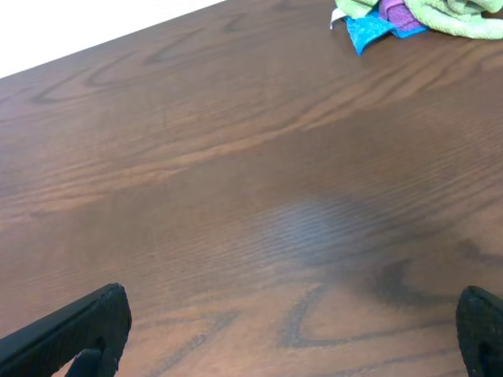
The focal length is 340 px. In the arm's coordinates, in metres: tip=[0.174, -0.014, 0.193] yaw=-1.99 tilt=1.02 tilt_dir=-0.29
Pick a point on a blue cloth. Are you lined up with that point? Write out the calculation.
Blue cloth: at (367, 27)
Spot straight below the gripper: (345, 373)
Gap right in the picture ~ 0.065 m
Gap up in the picture ~ 0.397 m
Picture right, in the arm's axes = (cos(yaw), sin(yaw)) = (cos(-1.99), sin(-1.99)) = (-0.407, -0.913)
Picture up, in the arm's axes = (-sin(yaw), cos(yaw)) = (0.913, -0.407)
Move = gap right * picture right + gap up * picture up = 0.065 * (-0.407, -0.913) + 0.397 * (0.913, -0.407) = (0.336, -0.221) m
New position = tip + move = (0.174, -0.014) + (0.336, -0.221) = (0.510, -0.235) m
Distance to move = sqrt(0.336**2 + (-0.221)**2) = 0.402 m
Lined up (within 0.02 m)? 0.402 >= 0.02, so no
